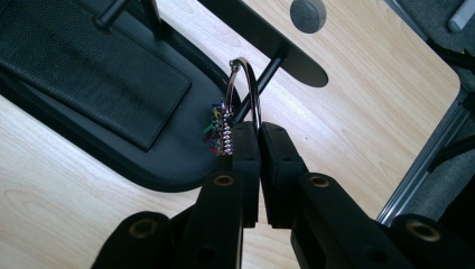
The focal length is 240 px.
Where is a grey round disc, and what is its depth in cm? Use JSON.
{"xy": [307, 15], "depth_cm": 31.0}
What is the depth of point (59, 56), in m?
0.260
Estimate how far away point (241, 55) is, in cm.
30.1
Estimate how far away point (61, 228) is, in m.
0.271
